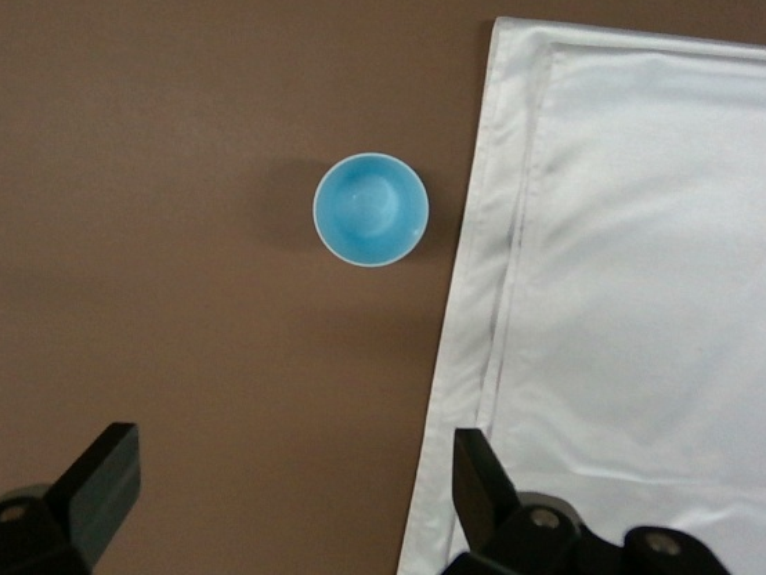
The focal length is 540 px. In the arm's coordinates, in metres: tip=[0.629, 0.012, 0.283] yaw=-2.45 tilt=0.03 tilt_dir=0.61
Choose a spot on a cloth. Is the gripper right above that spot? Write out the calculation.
Cloth: at (604, 343)
Where the gripper would land: (329, 294)
Gap right in the image ≈ 0.230 m
Gap up in the image ≈ -0.047 m
Image right, in the arm's axes = (cos(yaw), sin(yaw)) = (cos(-2.45), sin(-2.45)) = (-0.770, -0.638)
Image up, in the arm's axes = (-sin(yaw), cos(yaw)) = (0.638, -0.770)
Move = gap right * image right + gap up * image up = 0.230 * (-0.770, -0.638) + (-0.047) * (0.638, -0.770) = (-0.207, -0.111) m
New position = tip + move = (0.629, 0.012) + (-0.207, -0.111) = (0.422, -0.099) m
Distance to move = sqrt((-0.207)^2 + (-0.111)^2) = 0.235 m
Lined up (within 0.02 m)? 0.235 >= 0.02, so no
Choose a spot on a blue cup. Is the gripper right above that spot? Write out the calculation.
Blue cup: at (371, 198)
Where the gripper would land: (329, 294)
Gap right in the image ≈ 0.037 m
Gap up in the image ≈ 0.079 m
Image right, in the arm's axes = (cos(yaw), sin(yaw)) = (cos(-2.45), sin(-2.45)) = (-0.770, -0.638)
Image up, in the arm's axes = (-sin(yaw), cos(yaw)) = (0.638, -0.770)
Move = gap right * image right + gap up * image up = 0.037 * (-0.770, -0.638) + 0.079 * (0.638, -0.770) = (0.022, -0.084) m
New position = tip + move = (0.629, 0.012) + (0.022, -0.084) = (0.651, -0.072) m
Distance to move = sqrt(0.022^2 + (-0.084)^2) = 0.087 m
Lined up (within 0.02 m)? 0.087 >= 0.02, so no
